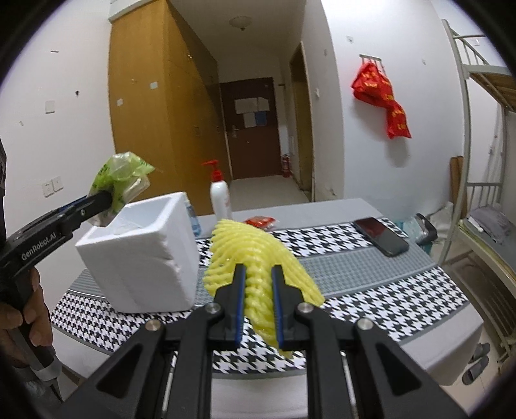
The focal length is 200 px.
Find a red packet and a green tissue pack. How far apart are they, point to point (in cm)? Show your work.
Red packet: pixel (261, 221), depth ~ 52.5 cm
Green tissue pack: pixel (121, 180), depth ~ 14.9 cm
Difference in the image plane ~ 14.1 cm
Depth difference = 52.5 - 14.9 = 37.6 cm
Distance = sqrt(difference in the image plane**2 + depth difference**2) = sqrt(14.1**2 + 37.6**2) = 40.2 cm
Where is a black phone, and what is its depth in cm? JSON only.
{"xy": [382, 236], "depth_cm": 40.6}
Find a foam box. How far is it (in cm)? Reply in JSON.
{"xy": [142, 257], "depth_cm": 23.6}
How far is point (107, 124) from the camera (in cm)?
116.9
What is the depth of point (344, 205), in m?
0.615
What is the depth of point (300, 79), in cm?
221.0
